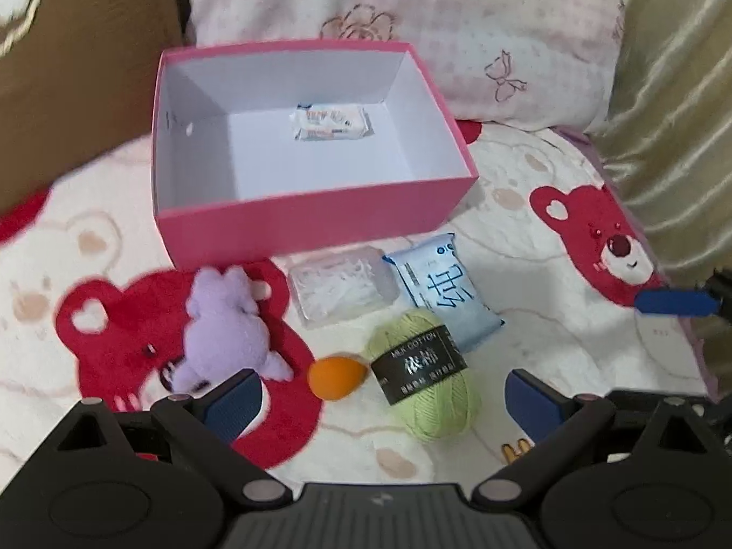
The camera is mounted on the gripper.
[request] If a person looks straight into the lens, is the purple plush on their left side relative to the green yarn ball at <423, 373>?
[reply] no
[request] Should a rope on the purple plush be pulled rightwards to centre it in the frame?
[reply] yes
[request] A hand sweeping in sideways from the left side of the frame would come level with which one first, the blue tissue pack or the small white packet at <332, 122>?
[reply] the small white packet
[request] The small white packet at <332, 122> is not as close as the blue tissue pack to which side edge of the photo, right or left?
[reply] right
[request] If you scatter-plot the objects' pixel coordinates on matplotlib's default y-up axes without inverting them, which of the green yarn ball at <423, 373> or the blue tissue pack is plotted lower?
[reply] the blue tissue pack
